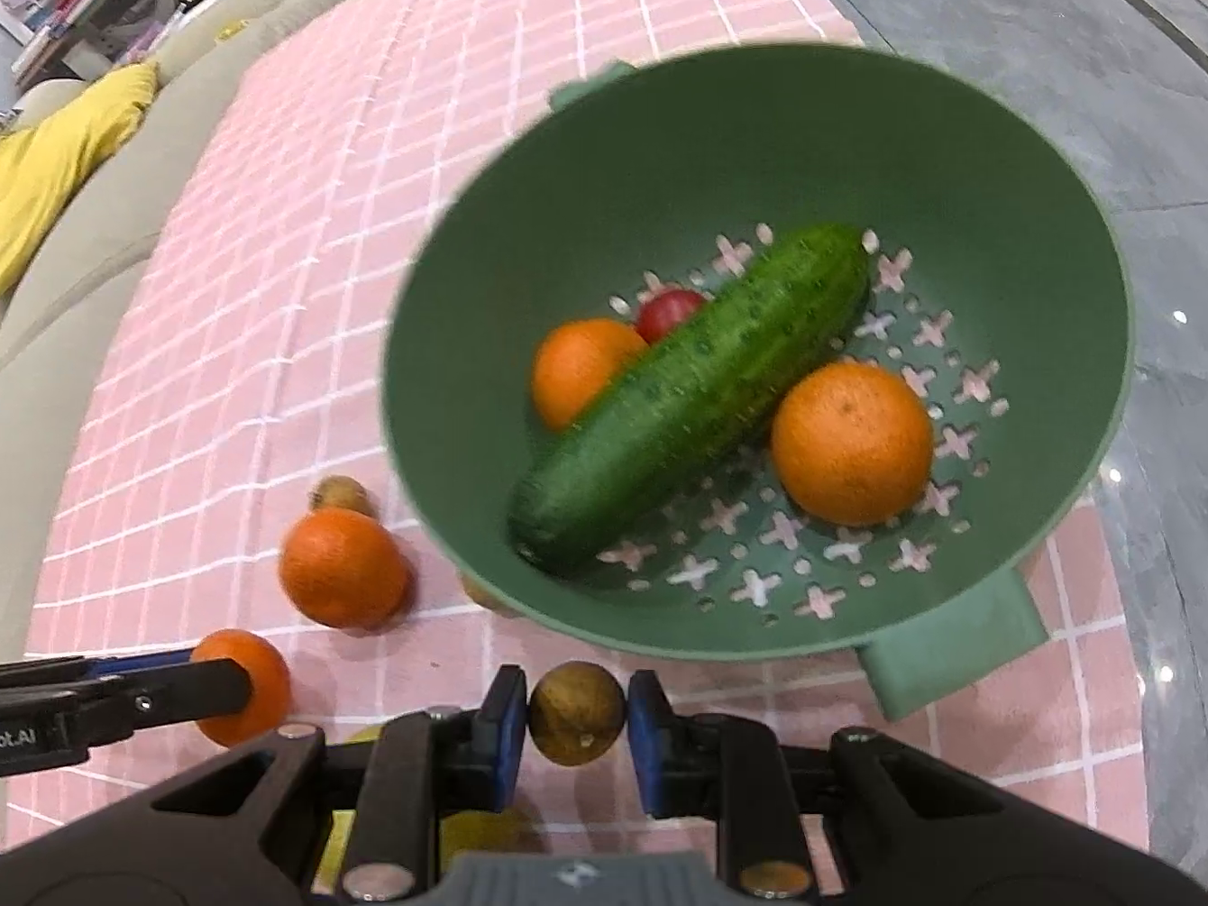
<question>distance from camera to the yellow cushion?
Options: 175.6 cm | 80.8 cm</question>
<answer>80.8 cm</answer>
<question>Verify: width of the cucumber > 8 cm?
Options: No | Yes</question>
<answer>No</answer>
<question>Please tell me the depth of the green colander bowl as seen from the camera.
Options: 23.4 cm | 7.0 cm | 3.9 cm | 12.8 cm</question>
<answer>12.8 cm</answer>
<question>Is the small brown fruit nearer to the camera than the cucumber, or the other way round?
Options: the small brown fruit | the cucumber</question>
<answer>the small brown fruit</answer>
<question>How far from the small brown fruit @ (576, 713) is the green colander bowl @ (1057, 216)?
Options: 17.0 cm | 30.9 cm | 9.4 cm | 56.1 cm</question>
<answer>17.0 cm</answer>
